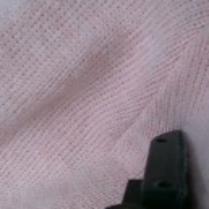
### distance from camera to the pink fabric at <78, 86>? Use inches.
4.6 inches, roughly.

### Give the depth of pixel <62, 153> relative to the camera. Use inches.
Depth: 5.0 inches.

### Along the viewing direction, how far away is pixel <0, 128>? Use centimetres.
It's roughly 13.0 centimetres from the lens.

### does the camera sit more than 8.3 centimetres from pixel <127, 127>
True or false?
true

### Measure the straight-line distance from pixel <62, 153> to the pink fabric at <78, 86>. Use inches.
Somewhere around 1.0 inches.

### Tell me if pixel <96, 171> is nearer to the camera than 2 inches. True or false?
false

